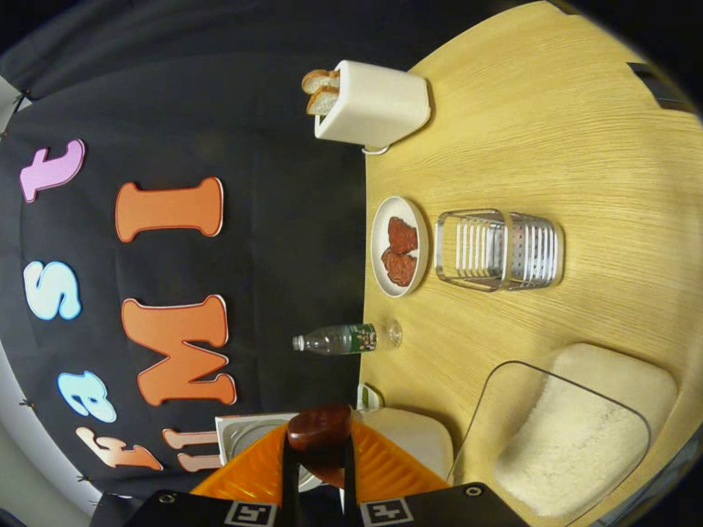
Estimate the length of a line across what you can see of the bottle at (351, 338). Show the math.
Real size ≈ 21.2 cm
Edges: (293, 343), (400, 335)
Size in pixels = √((400 − 293)² + (343 − 335)²) = 107 px
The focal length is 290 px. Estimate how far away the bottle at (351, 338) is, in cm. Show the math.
Depth = focal length × real size ÷ size in pixels = 290 × 21.2 ÷ 107 = 57.5 cm
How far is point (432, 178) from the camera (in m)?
0.407
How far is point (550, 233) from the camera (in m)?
0.195
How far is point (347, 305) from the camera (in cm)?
79.2
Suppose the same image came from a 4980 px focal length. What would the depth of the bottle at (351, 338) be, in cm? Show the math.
Depth = focal length × real size ÷ size in pixels = 4980 × 21.2 ÷ 107 = 986.7 cm
